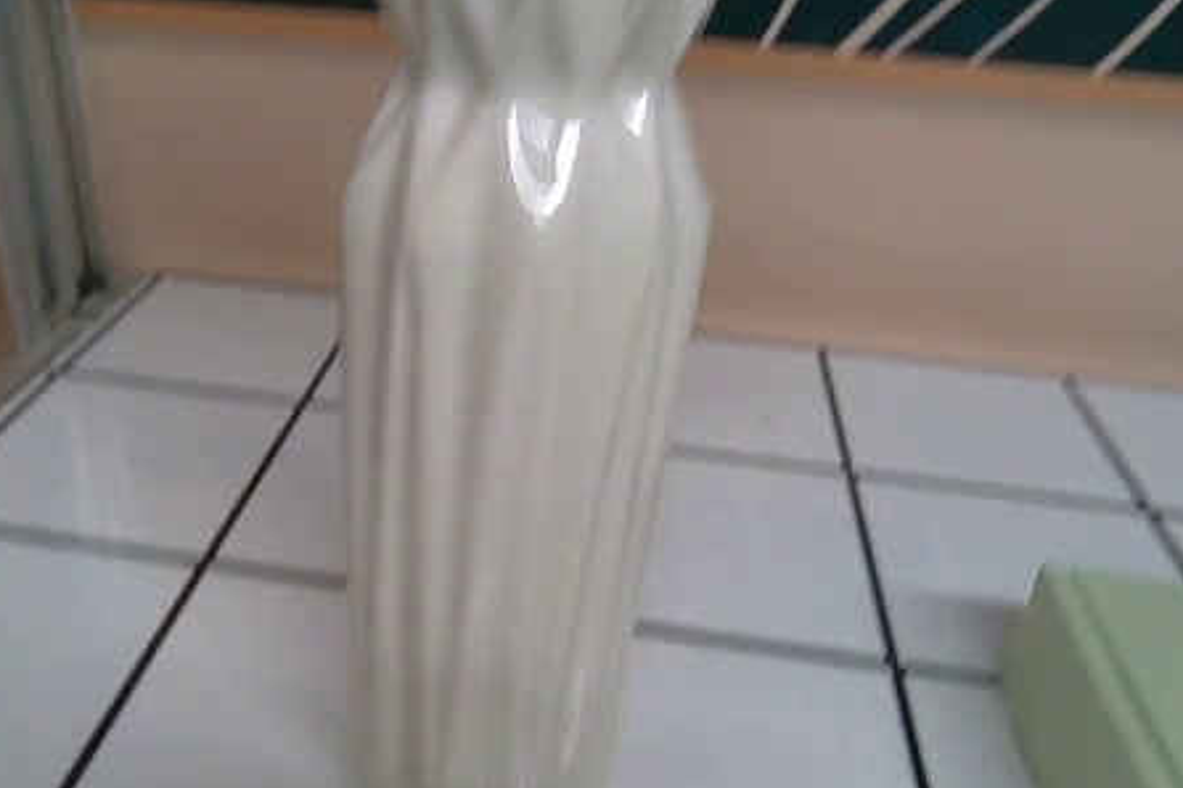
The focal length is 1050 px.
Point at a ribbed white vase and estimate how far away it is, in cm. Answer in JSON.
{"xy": [522, 395], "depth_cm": 15.8}
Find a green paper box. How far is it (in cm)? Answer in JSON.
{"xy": [1168, 699], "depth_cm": 22.1}
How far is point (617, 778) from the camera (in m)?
0.251
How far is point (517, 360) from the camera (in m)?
0.155
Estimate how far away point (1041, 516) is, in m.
0.350
